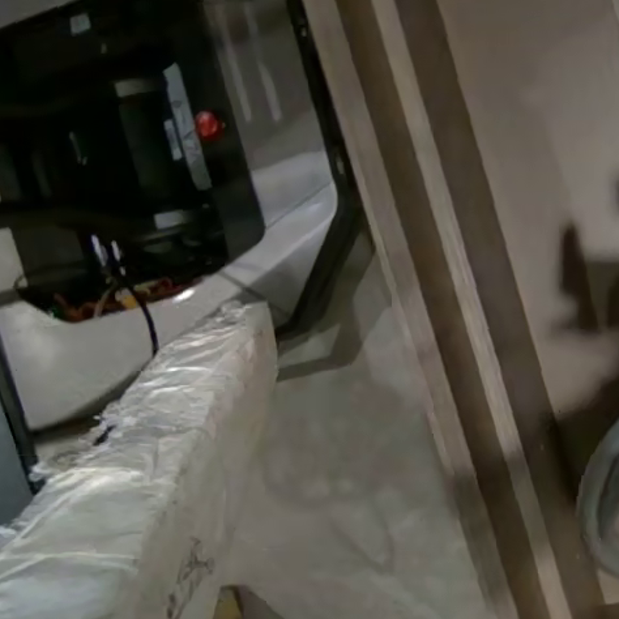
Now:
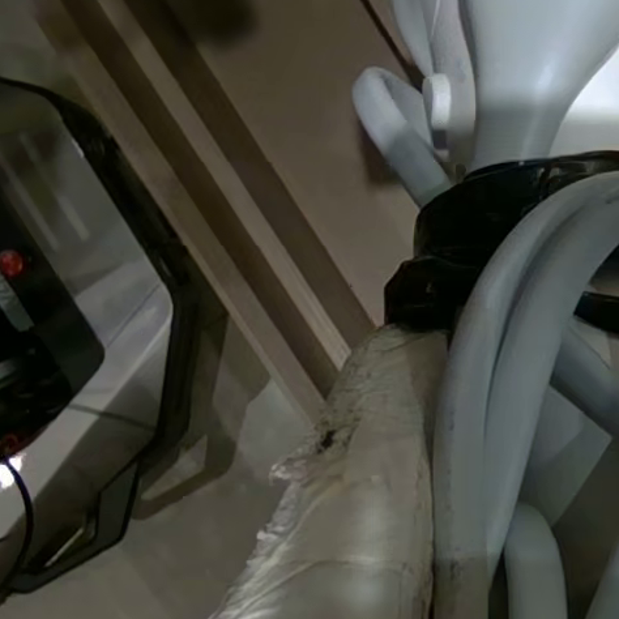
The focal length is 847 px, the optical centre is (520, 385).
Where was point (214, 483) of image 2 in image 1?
[335, 372]
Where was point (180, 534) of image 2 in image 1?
[291, 408]
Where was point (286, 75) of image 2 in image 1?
[506, 10]
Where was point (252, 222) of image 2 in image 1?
[425, 156]
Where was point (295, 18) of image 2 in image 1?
out of view
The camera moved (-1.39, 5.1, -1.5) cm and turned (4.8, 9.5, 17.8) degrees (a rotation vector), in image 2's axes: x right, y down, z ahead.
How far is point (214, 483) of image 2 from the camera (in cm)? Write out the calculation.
Same point in image 1: (335, 372)
Lens distortion: small
Without the rotation = (335, 372) rotated by (-4.8, -9.5, -17.8) degrees = (198, 526)
Parallax in y = 526 - 483 = 43 px
Pixels from centre = 526 - 385 = 141 px
Depth = (focal length * move down - pixels from centre * move ahead) / parallax = (847 * 5.1 - 141 * (-1.5)) / 43 = (4319.7 - (-211.5)) / 43 = 4531.2 / 43 = 105.4 cm
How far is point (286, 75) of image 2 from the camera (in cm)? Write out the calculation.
Same point in image 1: (506, 10)
Lens distortion: small
Without the rotation = (506, 10) rotated by (-4.8, -9.5, -17.8) degrees = (265, 126)
Parallax in y = 126 - 75 = 51 px
Pixels from centre = 126 - 385 = -259 px
Depth = (focal length * move down - pixels from centre * move ahead) / parallax = (847 * 5.1 - (-259) * (-1.5)) / 51 = (4319.7 - 388.5) / 51 = 3931.2 / 51 = 77.1 cm
